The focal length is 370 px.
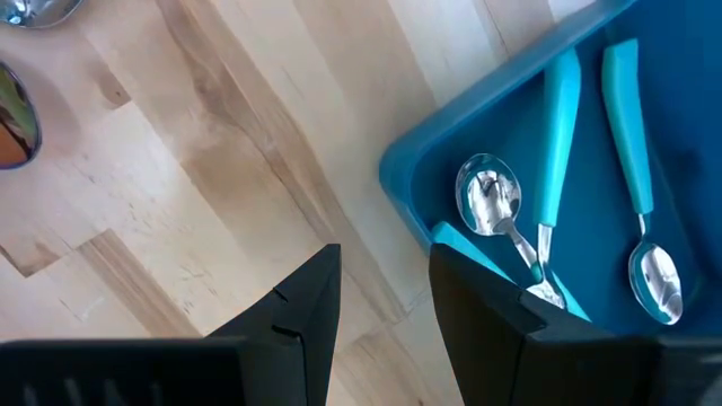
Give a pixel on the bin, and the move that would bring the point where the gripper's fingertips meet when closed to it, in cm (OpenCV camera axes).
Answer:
(508,130), offset (7.7, -6.0, 10.7)

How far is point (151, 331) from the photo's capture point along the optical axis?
191 millimetres

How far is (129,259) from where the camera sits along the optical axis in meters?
0.18

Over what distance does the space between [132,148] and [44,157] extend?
0.120 feet

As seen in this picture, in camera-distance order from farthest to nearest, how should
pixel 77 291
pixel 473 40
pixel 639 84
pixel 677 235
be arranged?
pixel 677 235 > pixel 639 84 > pixel 473 40 > pixel 77 291

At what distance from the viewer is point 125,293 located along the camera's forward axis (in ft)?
0.60

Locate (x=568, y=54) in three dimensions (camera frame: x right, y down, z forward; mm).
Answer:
(115, -81, 201)

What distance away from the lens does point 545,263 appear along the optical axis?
17.5cm

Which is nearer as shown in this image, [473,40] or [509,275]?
[473,40]

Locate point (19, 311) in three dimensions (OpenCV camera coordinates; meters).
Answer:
(-0.162, 0.053, 0.174)

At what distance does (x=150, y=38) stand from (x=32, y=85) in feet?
0.17

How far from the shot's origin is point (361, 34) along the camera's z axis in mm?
189

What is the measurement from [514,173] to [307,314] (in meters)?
0.19

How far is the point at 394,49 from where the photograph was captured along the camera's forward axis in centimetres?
19.4

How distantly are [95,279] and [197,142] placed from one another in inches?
3.30

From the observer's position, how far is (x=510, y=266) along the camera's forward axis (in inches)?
9.25

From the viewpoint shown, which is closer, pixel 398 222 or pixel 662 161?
pixel 398 222

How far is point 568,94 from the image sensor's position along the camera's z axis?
0.19m
